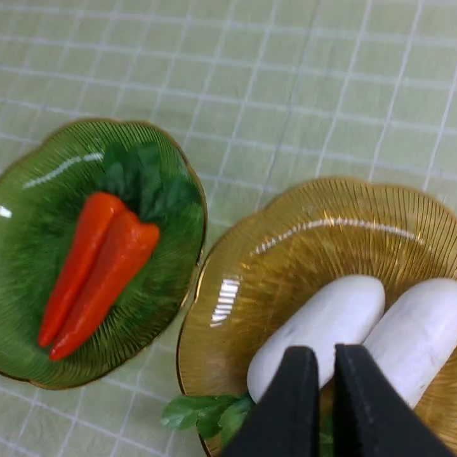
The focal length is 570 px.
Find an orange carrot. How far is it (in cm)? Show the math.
Pixel: (105, 205)
Edges: (42, 320), (111, 195)
Size in pixels = √((111 - 42)² + (320 - 195)²) = 143 px
Physical size ≈ 12.9 cm
Depth = focal length × physical size / size in pixels = 570 × 12.9 / 143 = 51.4 cm
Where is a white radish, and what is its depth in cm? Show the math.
Pixel: (415, 337)
Edges: (387, 311), (450, 355)
Size in pixels = √((450 - 387)² + (355 - 311)²) = 77 px
Physical size ≈ 5.1 cm
Depth = focal length × physical size / size in pixels = 570 × 5.1 / 77 = 37.8 cm
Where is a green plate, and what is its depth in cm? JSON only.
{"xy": [23, 238], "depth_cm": 56.0}
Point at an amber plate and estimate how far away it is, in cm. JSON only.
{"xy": [341, 227], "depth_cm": 45.3}
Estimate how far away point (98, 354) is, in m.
0.503
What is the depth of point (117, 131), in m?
0.530
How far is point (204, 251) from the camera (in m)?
0.503
